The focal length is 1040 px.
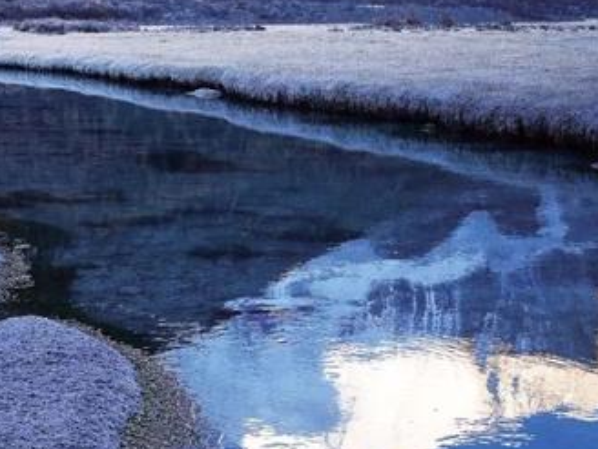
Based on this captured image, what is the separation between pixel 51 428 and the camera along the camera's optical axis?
33.3 feet

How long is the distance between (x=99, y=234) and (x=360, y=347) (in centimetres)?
863

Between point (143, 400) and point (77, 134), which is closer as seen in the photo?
point (143, 400)

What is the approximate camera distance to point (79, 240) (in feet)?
67.6

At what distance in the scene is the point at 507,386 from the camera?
42.0 ft

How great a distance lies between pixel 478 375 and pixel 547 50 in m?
51.6

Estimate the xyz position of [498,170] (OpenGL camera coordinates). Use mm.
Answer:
(5424, 1452, -28535)

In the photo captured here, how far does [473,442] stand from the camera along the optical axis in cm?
1102

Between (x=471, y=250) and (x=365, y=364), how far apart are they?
273 inches

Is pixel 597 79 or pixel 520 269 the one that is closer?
pixel 520 269

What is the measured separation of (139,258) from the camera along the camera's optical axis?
19.2 m

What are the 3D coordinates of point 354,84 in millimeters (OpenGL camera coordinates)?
(2239, 5608, -42432)

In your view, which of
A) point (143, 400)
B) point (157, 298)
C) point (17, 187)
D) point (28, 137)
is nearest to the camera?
point (143, 400)

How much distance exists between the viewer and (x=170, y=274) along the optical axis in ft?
59.2

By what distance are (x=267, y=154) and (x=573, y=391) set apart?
19949mm

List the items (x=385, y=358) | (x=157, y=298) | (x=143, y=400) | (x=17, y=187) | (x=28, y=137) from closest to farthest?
(x=143, y=400) < (x=385, y=358) < (x=157, y=298) < (x=17, y=187) < (x=28, y=137)

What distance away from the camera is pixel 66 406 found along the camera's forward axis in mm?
10776

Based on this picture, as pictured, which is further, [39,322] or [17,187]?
[17,187]

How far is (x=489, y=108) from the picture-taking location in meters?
35.7

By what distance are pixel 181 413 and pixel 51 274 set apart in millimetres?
6988

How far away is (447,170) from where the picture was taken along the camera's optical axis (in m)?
28.5

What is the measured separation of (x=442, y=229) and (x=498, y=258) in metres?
2.63

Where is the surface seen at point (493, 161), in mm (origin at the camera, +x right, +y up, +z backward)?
(5555, 1790, -30058)
